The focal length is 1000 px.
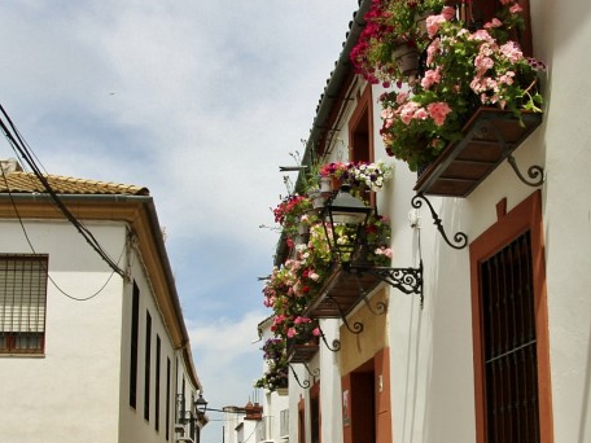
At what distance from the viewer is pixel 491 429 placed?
5.82 m

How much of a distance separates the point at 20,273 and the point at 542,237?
10.4 m

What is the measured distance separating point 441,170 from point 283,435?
939 inches

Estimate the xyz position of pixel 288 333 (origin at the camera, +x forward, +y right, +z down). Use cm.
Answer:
(1221, -8, 137)

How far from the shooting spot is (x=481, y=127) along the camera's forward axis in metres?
5.29

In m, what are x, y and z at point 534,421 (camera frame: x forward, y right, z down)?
(5.26, 1.29, 1.08)

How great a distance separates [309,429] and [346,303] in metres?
5.00

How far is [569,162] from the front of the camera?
491 cm

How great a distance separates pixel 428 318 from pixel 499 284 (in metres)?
1.55

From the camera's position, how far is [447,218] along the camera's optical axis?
6.98 m

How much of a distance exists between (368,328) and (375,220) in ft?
4.28

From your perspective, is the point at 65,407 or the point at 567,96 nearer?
the point at 567,96

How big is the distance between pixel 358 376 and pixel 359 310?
0.88 m

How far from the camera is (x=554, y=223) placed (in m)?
5.05

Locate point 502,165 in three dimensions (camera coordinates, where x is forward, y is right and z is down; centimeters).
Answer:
(584, 122, -33)

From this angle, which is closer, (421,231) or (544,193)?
(544,193)

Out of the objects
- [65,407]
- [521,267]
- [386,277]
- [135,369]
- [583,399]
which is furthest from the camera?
[135,369]

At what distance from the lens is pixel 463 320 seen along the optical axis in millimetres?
6472

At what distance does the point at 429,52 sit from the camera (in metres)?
5.42

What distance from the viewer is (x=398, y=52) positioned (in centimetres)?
605

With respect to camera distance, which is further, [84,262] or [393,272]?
[84,262]

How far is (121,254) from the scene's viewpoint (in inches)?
573

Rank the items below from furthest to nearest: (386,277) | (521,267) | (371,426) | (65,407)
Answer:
(65,407)
(371,426)
(386,277)
(521,267)
